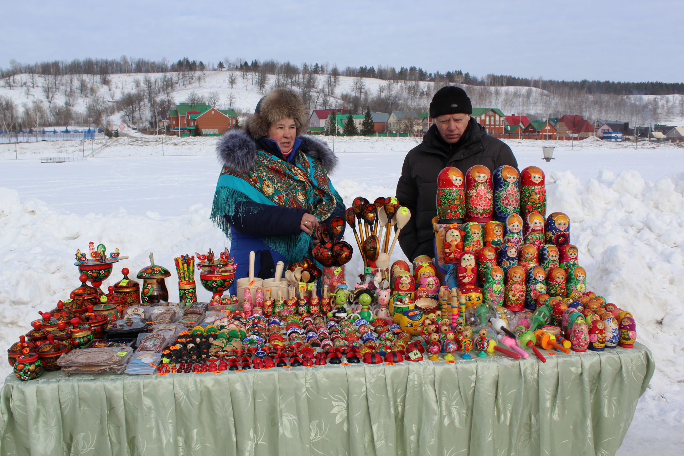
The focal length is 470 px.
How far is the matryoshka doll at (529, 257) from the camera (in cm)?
223.4
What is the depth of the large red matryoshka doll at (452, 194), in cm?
238.7
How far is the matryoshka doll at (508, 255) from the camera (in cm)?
223.4
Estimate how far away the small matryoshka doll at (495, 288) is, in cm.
217.6
